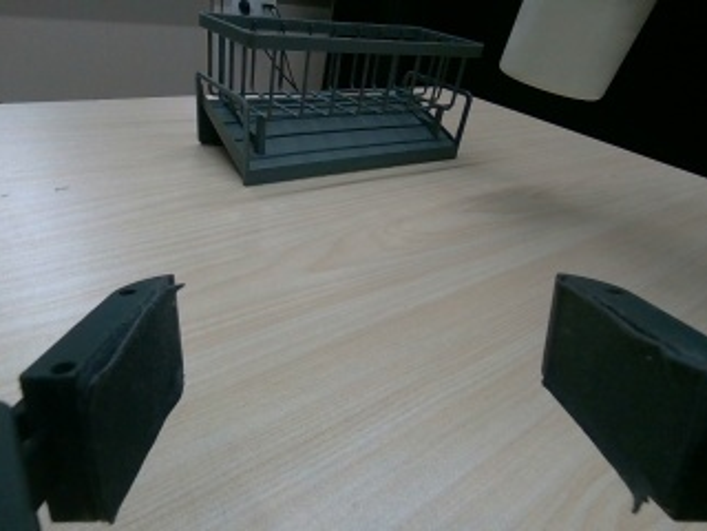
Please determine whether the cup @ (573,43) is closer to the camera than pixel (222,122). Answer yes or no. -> yes
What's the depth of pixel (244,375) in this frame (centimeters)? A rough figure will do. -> about 20 cm
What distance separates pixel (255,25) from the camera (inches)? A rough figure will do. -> about 16 in
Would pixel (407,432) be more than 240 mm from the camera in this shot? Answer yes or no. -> no
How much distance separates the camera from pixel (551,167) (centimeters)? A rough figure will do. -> about 53 cm
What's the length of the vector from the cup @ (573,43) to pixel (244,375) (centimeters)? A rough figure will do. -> about 30 cm
